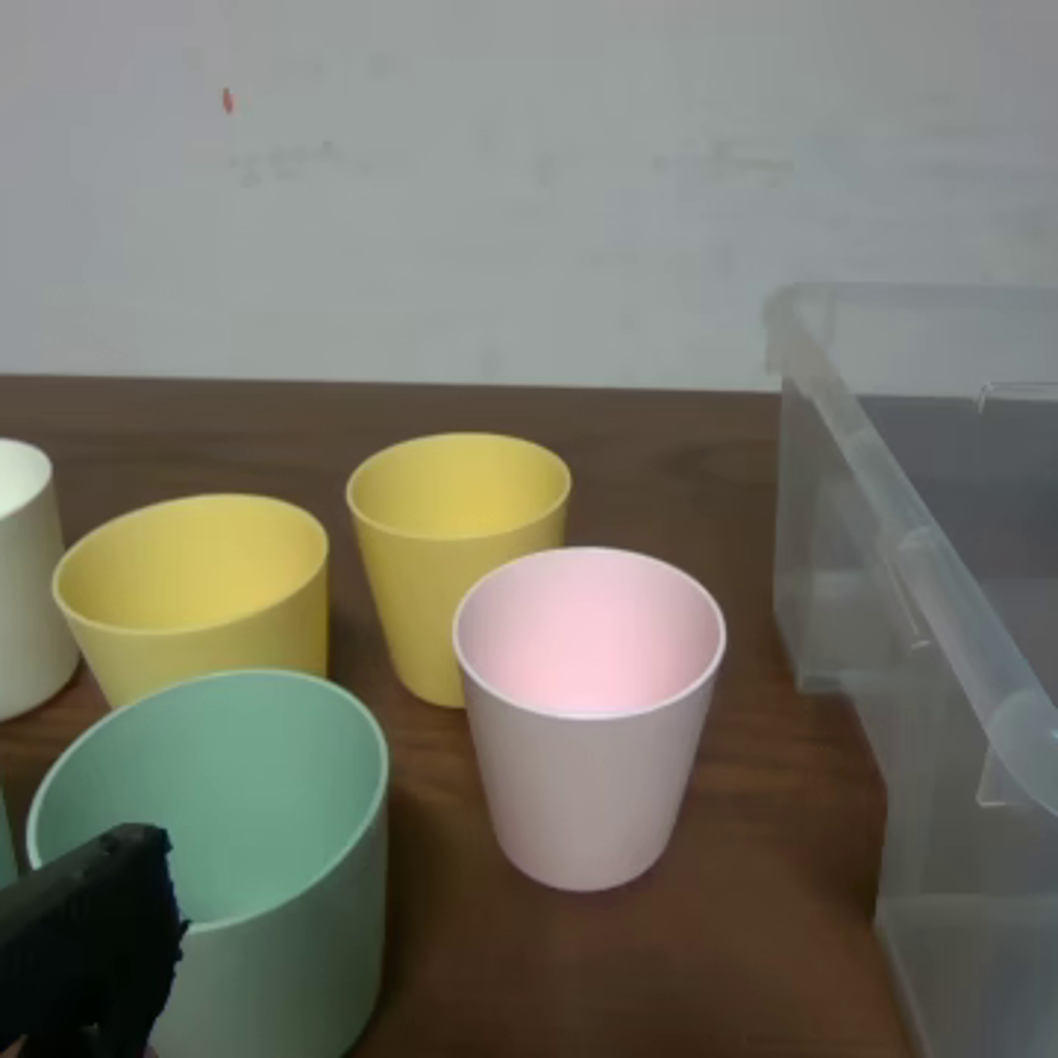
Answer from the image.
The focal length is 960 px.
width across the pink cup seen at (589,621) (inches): 2.6
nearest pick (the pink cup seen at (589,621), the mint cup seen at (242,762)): mint cup
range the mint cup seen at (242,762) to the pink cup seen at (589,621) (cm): 10.9
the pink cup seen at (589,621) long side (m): 0.100
